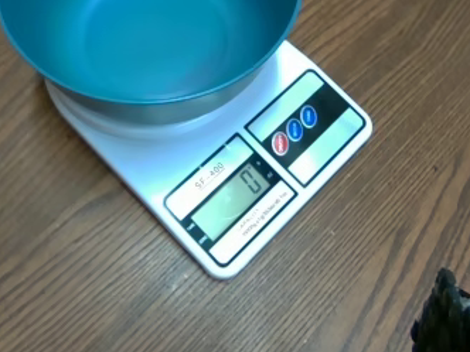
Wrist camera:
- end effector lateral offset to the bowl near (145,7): left: 5cm
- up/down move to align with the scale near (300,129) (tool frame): down: 5cm
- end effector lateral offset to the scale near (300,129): right: 6cm
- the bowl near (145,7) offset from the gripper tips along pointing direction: 26cm
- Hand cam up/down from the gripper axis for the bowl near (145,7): up
